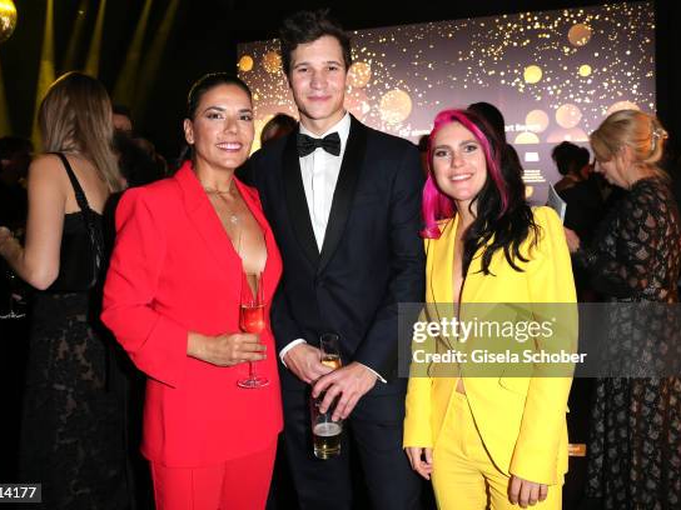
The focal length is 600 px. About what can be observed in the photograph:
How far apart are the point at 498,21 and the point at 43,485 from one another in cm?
710

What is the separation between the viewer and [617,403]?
3.18m

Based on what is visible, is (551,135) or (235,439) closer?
(235,439)

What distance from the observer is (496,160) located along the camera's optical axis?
1.96m

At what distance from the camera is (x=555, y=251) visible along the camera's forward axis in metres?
1.81

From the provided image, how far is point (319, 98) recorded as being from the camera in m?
2.14

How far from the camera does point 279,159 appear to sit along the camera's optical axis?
7.41ft

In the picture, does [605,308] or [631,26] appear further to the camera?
[631,26]

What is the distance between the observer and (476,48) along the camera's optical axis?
7.57m

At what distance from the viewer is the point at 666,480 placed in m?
3.06

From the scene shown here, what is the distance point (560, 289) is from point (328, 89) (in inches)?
41.1

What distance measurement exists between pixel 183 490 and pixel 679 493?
2581 millimetres

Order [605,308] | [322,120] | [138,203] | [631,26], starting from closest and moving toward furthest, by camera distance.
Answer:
1. [138,203]
2. [322,120]
3. [605,308]
4. [631,26]

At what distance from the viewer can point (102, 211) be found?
246cm

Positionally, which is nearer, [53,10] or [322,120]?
[322,120]

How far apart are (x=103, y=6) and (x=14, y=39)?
1613 millimetres

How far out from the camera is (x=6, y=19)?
4925mm

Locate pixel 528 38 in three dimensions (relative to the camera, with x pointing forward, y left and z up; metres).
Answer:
(7.33, -2.28, 2.64)

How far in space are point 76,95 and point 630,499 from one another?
3.29 m

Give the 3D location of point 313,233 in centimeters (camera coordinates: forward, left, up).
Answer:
(210, 9, 8)

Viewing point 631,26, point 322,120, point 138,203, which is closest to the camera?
point 138,203

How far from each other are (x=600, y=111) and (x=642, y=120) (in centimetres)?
445

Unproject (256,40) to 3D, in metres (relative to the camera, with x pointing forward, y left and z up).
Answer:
(8.62, 1.22, 3.09)
